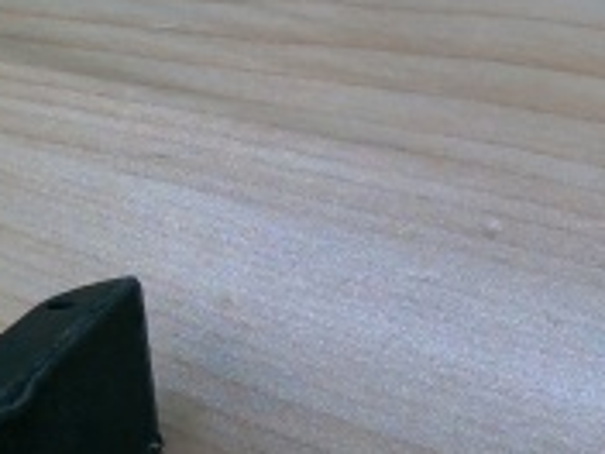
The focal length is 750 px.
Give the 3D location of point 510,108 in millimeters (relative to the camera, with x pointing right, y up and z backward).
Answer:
(35, 20, -125)

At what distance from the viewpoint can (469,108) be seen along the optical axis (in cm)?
12.6

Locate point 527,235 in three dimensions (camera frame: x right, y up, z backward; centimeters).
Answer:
(3.5, -0.1, -11.3)

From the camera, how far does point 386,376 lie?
0.10m

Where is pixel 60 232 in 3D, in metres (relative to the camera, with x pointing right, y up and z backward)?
(-0.037, -0.001, -0.122)

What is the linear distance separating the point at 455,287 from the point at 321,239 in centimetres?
2.2

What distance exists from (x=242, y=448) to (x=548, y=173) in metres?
0.06

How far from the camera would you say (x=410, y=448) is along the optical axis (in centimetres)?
9.8

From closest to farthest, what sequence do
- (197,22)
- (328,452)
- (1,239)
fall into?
(328,452) < (1,239) < (197,22)

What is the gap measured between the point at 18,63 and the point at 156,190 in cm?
3.8

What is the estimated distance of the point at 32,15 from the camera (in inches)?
5.77

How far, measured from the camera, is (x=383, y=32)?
0.14 meters

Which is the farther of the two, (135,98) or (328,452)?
(135,98)

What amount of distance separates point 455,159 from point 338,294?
3.0cm

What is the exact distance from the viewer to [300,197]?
120 millimetres

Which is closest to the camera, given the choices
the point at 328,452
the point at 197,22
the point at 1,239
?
the point at 328,452

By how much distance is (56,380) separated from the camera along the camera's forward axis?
0.240ft

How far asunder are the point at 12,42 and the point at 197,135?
4.1 cm

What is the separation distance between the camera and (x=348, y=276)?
0.11m

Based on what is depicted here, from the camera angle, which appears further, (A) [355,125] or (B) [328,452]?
(A) [355,125]

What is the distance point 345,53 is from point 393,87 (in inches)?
0.45

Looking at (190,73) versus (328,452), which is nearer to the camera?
(328,452)

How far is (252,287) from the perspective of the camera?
0.11m
